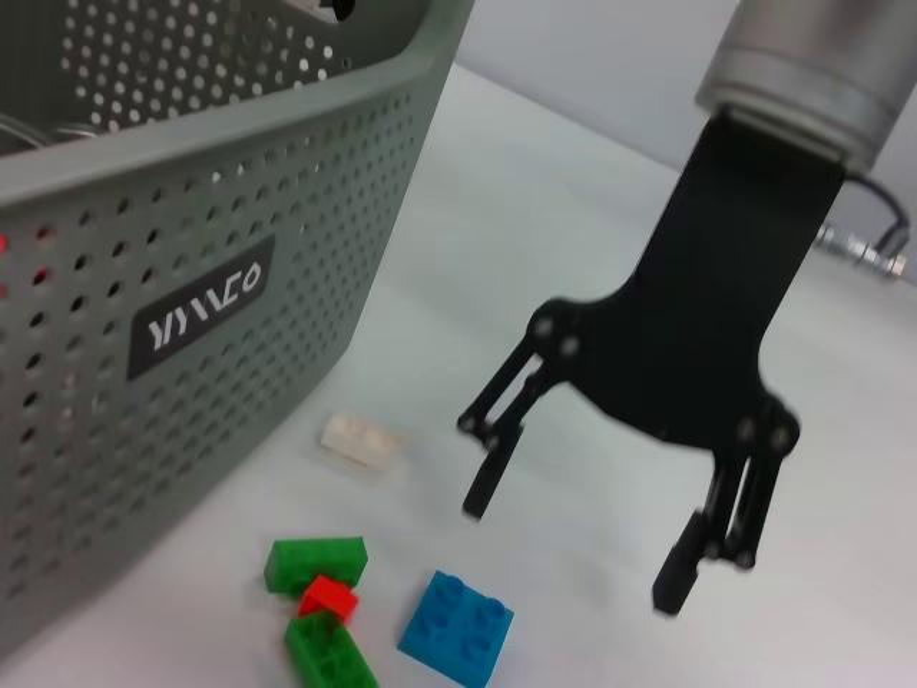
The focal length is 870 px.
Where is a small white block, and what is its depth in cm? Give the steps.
Position in the image: (360, 442)
Opposite edges: (354, 463), (372, 422)
Size in pixels = √((372 - 354)² + (463 - 422)²) = 45 px
Actual size ≈ 1.8 cm
Depth = focal length × actual size / size in pixels = 870 × 1.8 / 45 = 34.8 cm
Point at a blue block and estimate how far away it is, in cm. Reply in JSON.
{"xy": [457, 631], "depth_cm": 28.8}
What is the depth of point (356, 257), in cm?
32.8
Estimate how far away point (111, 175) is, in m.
0.159
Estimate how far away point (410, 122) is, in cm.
31.2
